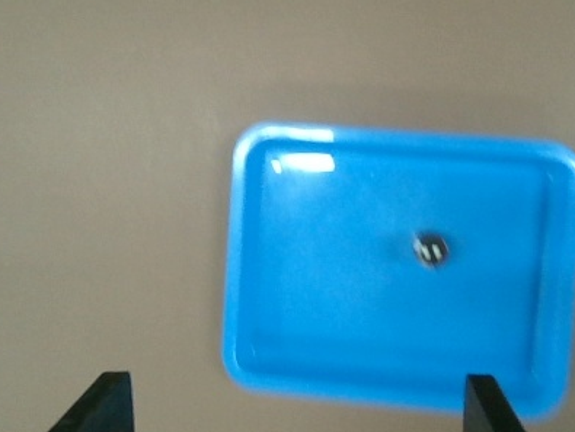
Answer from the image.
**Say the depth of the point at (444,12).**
53.5cm

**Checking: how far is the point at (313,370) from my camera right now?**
58.0cm

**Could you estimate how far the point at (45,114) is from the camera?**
61.0cm

